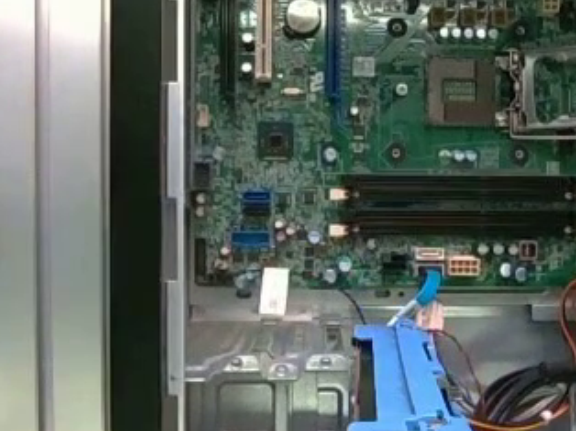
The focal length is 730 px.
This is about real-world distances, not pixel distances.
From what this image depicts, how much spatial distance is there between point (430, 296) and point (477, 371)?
88 millimetres

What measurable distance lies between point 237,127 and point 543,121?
0.184 meters

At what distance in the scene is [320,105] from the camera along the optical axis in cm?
43.3

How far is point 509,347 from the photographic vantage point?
0.441 meters

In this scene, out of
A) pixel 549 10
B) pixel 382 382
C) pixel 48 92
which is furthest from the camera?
pixel 48 92

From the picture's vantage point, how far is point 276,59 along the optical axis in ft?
1.421

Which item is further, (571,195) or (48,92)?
(48,92)

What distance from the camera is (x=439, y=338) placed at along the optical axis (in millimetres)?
426

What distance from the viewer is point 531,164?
427 mm

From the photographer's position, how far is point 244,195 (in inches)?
16.86

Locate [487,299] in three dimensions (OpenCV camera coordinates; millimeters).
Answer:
(123, 52, 439)

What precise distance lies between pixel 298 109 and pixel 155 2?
0.542 feet

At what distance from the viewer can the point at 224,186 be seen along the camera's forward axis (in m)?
0.435

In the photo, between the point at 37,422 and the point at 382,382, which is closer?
the point at 382,382

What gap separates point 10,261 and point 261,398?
175 millimetres

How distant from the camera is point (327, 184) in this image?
433mm

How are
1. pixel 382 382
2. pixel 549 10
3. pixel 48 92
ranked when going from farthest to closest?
pixel 48 92
pixel 549 10
pixel 382 382

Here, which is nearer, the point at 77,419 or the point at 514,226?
the point at 514,226

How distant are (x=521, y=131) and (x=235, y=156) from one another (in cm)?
17.1

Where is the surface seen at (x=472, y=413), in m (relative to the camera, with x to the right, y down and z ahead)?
(0.100, 0.107, 0.385)

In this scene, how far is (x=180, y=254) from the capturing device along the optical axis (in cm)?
28.5

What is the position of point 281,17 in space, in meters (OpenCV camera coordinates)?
(-0.003, -0.117, 0.430)

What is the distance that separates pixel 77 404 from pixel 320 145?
218 millimetres
